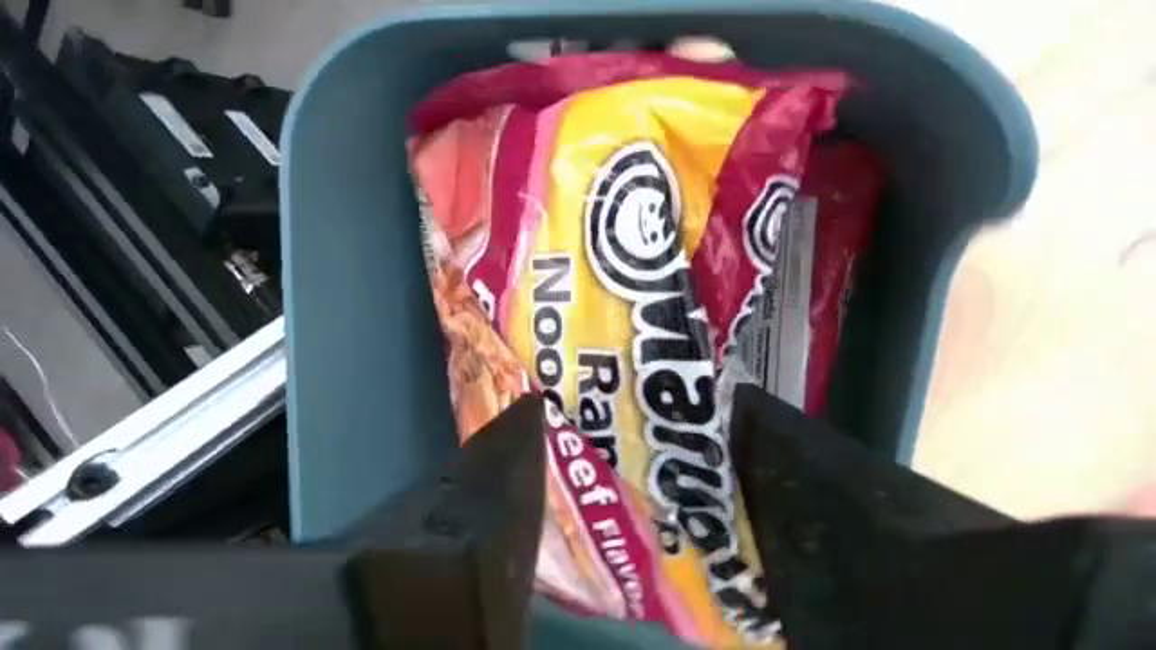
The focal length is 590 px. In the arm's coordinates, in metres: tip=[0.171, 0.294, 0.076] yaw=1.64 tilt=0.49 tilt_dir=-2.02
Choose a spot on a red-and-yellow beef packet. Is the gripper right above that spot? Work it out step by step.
Red-and-yellow beef packet: pixel (615, 271)
Spot straight below the gripper: (640, 421)
Gap right in the image ≈ -0.004 m
Gap up in the image ≈ 0.028 m
Image right, in the arm's axes = (cos(yaw), sin(yaw)) = (cos(1.64), sin(1.64)) = (-0.069, 0.998)
Image up, in the arm's axes = (-sin(yaw), cos(yaw)) = (-0.998, -0.069)
Move = gap right · image right + gap up · image up = -0.004 · (-0.069, 0.998) + 0.028 · (-0.998, -0.069) = (-0.028, -0.006) m
Goal = tip + move = (0.171, 0.294) + (-0.028, -0.006) = (0.143, 0.288) m
Length of the move = √((-0.028)² + (-0.006)²) = 0.029 m
Lined up (within 0.02 m)? 0.029 ≥ 0.02, so no
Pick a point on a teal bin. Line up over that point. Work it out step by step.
Teal bin: pixel (363, 271)
Spot straight below the gripper: (640, 421)
Gap right in the image ≈ -0.076 m
Gap up in the image ≈ 0.027 m
Image right, in the arm's axes = (cos(yaw), sin(yaw)) = (cos(1.64), sin(1.64)) = (-0.069, 0.998)
Image up, in the arm's axes = (-sin(yaw), cos(yaw)) = (-0.998, -0.069)
Move = gap right · image right + gap up · image up = -0.076 · (-0.069, 0.998) + 0.027 · (-0.998, -0.069) = (-0.022, -0.078) m
Goal = tip + move = (0.171, 0.294) + (-0.022, -0.078) = (0.149, 0.216) m
Length of the move = √((-0.022)² + (-0.078)²) = 0.081 m
Lined up to begin with (within 0.02 m)? 0.081 ≥ 0.02, so no
